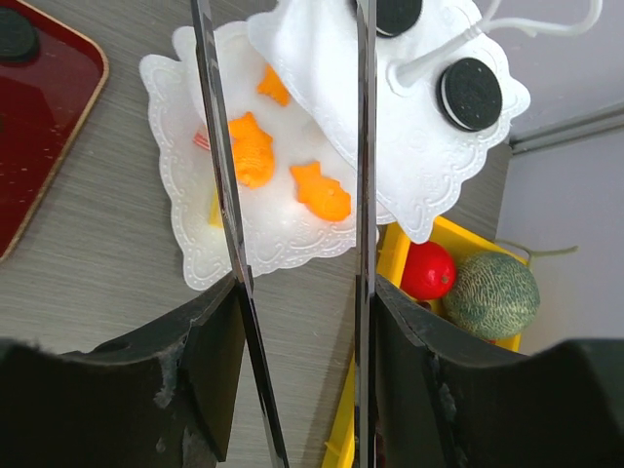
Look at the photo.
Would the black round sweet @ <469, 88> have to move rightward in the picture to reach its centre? No
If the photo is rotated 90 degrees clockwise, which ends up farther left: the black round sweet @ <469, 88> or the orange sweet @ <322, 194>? The orange sweet
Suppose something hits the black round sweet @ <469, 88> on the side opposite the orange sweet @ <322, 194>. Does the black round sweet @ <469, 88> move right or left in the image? Left
